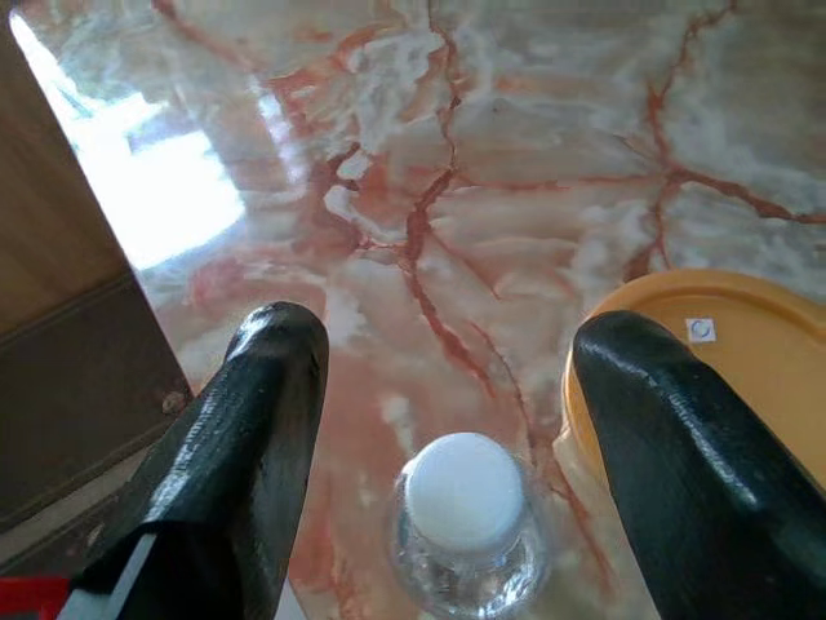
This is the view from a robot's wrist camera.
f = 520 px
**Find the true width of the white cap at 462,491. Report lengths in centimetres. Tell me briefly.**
roughly 2.5 centimetres

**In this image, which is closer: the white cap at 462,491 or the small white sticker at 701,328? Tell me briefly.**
The white cap is closer to the camera.

